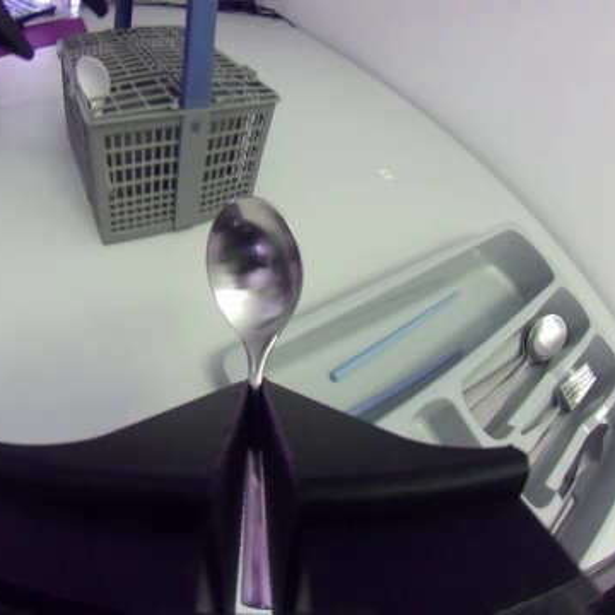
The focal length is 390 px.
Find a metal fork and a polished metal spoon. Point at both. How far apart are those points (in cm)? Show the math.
Metal fork: at (574, 385), depth ≈ 28.9 cm
Polished metal spoon: at (253, 275), depth ≈ 10.4 cm
Difference in the image plane ≈ 33.7 cm
Depth difference = 28.9 − 10.4 = 18.5 cm
Total distance = √(difference in the image plane² + depth difference²) = √(33.7² + 18.5²) = 38.4 cm
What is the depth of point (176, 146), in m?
0.268
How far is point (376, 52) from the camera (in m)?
0.715
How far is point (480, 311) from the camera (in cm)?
34.5
